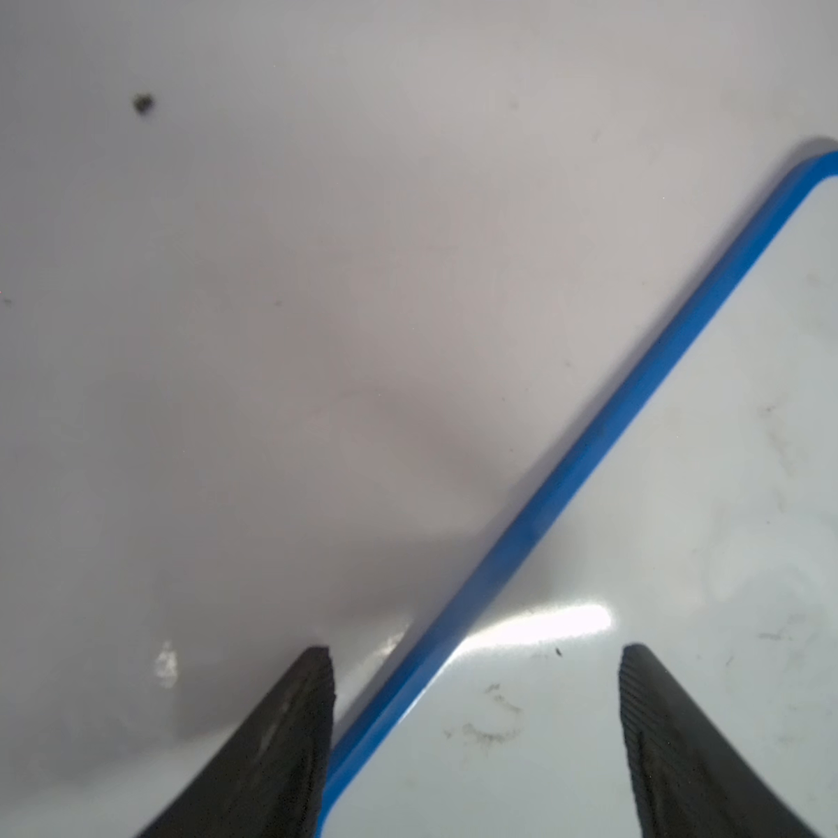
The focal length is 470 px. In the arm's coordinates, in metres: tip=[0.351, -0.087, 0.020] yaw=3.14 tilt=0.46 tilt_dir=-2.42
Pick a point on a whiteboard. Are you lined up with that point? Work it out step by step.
Whiteboard: pixel (776, 522)
Going straight down, the gripper lands at: (463, 639)
Error right in the picture ≈ 0.092 m
Error up in the picture ≈ 0.014 m
Picture right, in the arm's axes = (cos(yaw), sin(yaw)) = (cos(3.14), sin(3.14)) = (-1.000, 0.002)
Picture up, in the arm's axes = (-sin(yaw), cos(yaw)) = (-0.002, -1.000)
Move = error right × picture right + error up × picture up = 0.092 × (-1.000, 0.002) + 0.014 × (-0.002, -1.000) = (-0.092, -0.014) m
Target = tip + move = (0.351, -0.087) + (-0.092, -0.014) = (0.259, -0.101) m
Length of the move = √((-0.092)² + (-0.014)²) = 0.093 m
Lined up (within 0.02 m)? 0.093 ≥ 0.02, so no
